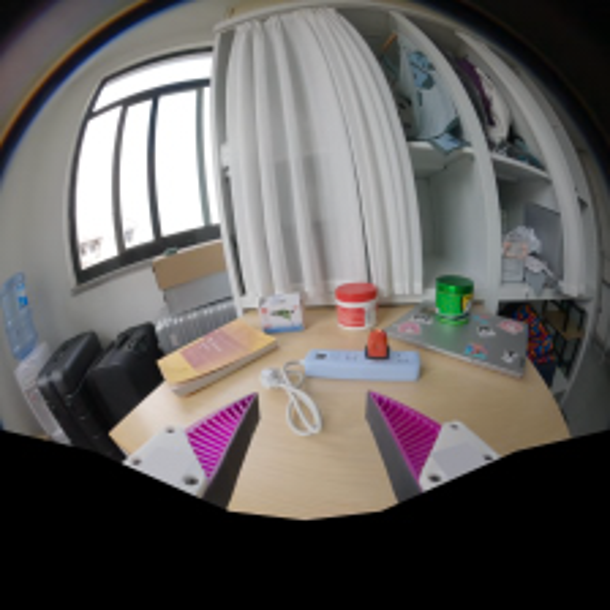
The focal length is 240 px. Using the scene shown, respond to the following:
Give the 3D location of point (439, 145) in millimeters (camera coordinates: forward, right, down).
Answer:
(447, 358, -423)

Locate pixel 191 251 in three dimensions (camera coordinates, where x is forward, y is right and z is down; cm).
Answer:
(83.9, -44.2, -20.4)

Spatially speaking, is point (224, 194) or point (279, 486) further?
point (224, 194)

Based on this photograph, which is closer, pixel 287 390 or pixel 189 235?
pixel 287 390

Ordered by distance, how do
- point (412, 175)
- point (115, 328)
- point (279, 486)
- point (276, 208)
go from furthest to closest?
point (115, 328) → point (276, 208) → point (412, 175) → point (279, 486)

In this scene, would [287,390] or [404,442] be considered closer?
[404,442]

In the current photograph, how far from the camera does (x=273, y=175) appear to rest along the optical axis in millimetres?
538

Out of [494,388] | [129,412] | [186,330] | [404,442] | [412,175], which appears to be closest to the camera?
[404,442]

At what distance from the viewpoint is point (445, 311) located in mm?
447

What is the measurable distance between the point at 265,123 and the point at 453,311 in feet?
2.155

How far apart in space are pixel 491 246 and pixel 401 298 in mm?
315

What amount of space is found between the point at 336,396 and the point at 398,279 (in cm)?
34.3

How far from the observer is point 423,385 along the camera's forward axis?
31.9 cm

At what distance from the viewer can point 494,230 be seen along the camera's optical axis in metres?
0.472

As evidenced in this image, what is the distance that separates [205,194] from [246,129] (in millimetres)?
759

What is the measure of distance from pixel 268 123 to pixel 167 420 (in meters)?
0.715

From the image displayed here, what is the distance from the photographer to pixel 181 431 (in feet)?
0.295

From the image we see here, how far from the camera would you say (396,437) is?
0.299 feet

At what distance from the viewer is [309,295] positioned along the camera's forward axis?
1.968ft

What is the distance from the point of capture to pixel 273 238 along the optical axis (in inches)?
22.72

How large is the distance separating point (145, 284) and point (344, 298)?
1.050m

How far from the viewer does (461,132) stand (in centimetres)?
43.6

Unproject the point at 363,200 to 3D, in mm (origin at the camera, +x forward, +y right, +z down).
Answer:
(496, 132, -238)
